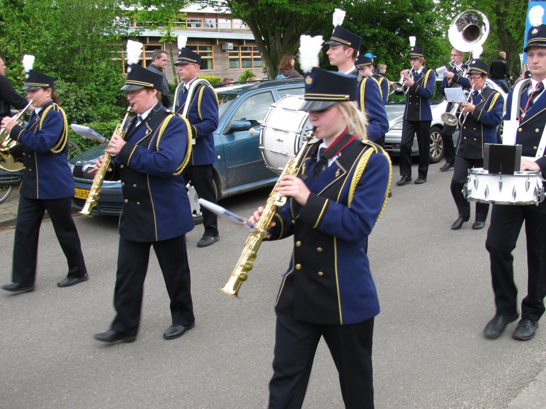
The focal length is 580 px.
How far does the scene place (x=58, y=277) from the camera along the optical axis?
5695mm

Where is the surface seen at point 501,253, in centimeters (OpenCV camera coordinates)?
(163, 35, 412)

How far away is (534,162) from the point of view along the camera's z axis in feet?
12.7

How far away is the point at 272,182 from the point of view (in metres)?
8.41

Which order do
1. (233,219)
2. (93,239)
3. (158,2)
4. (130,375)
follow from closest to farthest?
1. (233,219)
2. (130,375)
3. (93,239)
4. (158,2)

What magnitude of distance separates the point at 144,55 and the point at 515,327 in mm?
31515

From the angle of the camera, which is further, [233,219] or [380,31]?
[380,31]

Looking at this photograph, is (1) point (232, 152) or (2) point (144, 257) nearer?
(2) point (144, 257)

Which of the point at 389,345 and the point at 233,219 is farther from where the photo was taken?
the point at 389,345

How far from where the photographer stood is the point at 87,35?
439 inches

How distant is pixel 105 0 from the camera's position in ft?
37.5

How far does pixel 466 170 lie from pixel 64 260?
4699 mm

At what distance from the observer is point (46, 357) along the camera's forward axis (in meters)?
4.13

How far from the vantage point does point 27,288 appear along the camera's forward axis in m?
5.30

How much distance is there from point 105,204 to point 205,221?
1.30 meters

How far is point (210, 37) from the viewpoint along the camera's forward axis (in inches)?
1647

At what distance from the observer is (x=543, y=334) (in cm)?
429

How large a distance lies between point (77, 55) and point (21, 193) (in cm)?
670

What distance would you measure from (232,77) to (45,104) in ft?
128

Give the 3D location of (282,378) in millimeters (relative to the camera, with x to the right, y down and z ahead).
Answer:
(45, 789, 2615)

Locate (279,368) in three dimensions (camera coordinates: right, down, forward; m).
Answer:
(0.03, 0.75, 2.62)

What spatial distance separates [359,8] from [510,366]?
18.3 meters

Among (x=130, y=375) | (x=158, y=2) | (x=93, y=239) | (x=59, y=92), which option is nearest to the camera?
(x=130, y=375)
